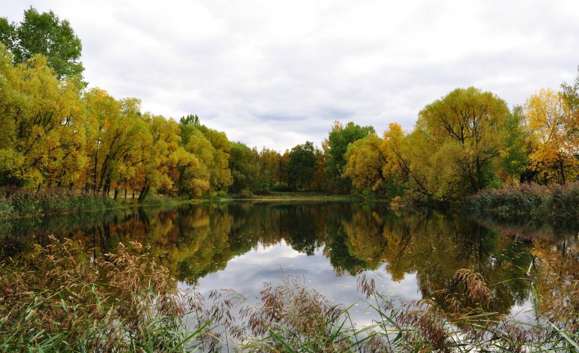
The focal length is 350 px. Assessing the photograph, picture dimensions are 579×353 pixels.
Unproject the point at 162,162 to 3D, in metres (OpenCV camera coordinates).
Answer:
(-15.88, -1.78, 44.00)

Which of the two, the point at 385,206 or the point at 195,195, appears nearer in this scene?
the point at 385,206

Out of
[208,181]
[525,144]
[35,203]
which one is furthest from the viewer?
[208,181]

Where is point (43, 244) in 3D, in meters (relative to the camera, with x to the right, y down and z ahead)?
(-9.26, 2.56, 13.23)

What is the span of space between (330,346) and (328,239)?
42.1ft

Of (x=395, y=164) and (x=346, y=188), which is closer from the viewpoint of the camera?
(x=395, y=164)

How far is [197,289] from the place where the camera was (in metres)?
8.24

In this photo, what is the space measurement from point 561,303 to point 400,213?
93.0ft

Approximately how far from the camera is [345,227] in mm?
21562

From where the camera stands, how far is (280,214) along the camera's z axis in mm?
32375

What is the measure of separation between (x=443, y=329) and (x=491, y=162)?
36832mm

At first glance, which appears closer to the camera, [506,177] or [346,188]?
[506,177]

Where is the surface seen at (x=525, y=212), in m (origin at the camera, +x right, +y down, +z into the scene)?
(18.14, 2.78, 26.98)

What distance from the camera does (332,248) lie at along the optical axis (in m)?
14.4

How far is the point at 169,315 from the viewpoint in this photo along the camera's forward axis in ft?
15.4

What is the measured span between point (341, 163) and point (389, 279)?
61.9m

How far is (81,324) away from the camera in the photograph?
411 cm

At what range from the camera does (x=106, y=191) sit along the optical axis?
39.7 meters

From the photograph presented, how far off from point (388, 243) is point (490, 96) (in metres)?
27.3

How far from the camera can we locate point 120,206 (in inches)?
1473

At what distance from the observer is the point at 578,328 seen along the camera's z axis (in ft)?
12.5

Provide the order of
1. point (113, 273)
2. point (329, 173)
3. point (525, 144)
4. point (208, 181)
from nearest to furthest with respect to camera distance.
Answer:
point (113, 273) < point (525, 144) < point (208, 181) < point (329, 173)

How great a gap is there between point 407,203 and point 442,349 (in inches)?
1560
